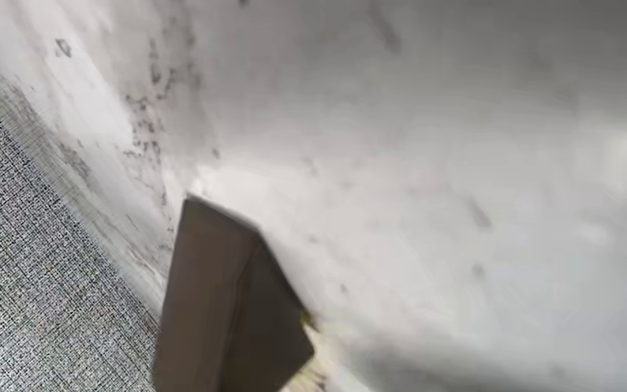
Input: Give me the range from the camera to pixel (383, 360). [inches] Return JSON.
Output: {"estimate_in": 3.3}
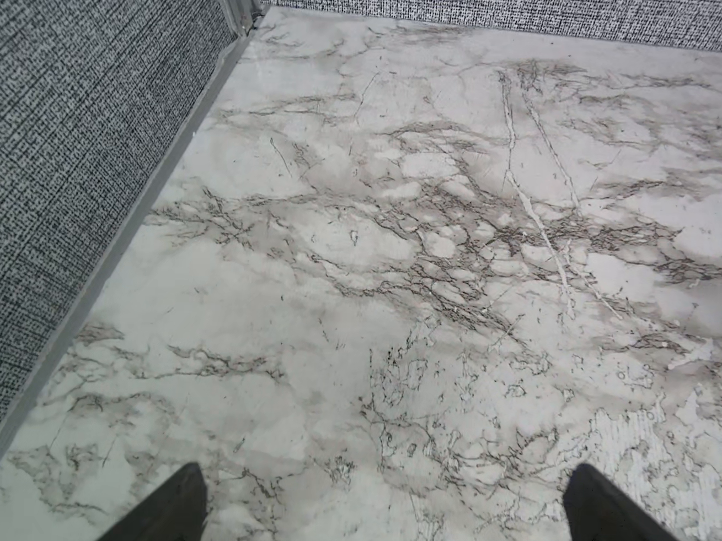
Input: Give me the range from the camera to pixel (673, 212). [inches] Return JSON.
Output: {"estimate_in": 13.3}
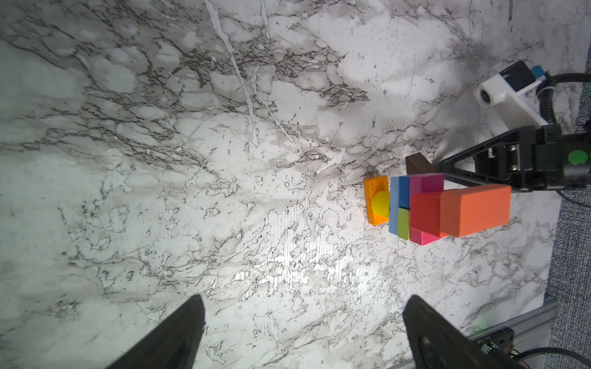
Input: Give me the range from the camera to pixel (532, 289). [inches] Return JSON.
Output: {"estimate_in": 18.9}
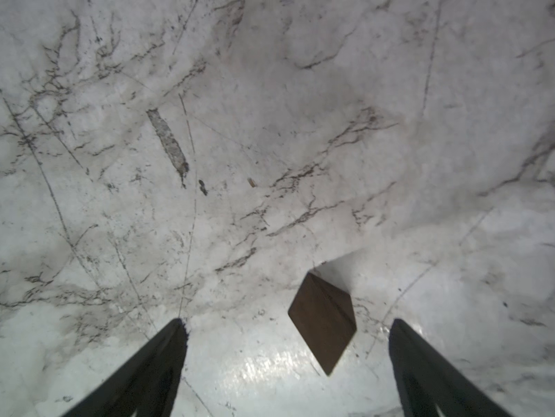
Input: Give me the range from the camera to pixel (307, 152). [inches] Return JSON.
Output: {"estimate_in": 4.9}
